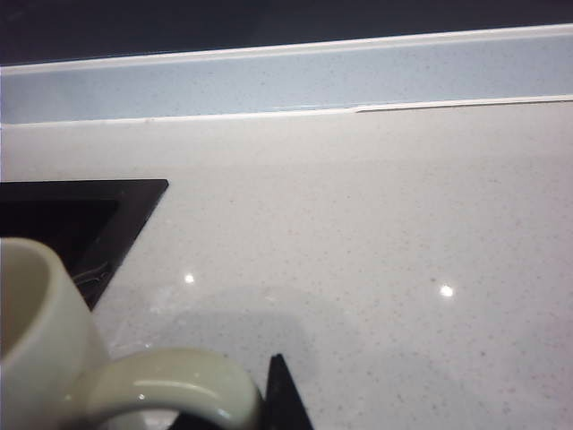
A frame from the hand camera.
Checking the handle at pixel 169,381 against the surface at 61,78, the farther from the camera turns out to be the surface at 61,78.
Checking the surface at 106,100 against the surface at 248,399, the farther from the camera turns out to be the surface at 106,100.
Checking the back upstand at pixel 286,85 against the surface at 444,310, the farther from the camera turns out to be the back upstand at pixel 286,85.
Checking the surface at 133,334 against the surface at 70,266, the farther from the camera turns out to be the surface at 70,266.
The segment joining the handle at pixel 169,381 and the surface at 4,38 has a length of 432 mm.
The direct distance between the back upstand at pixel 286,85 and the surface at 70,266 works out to 220 mm.
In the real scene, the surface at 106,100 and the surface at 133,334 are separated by 266 mm, point to point.
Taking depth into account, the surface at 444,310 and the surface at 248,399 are 137 mm apart.
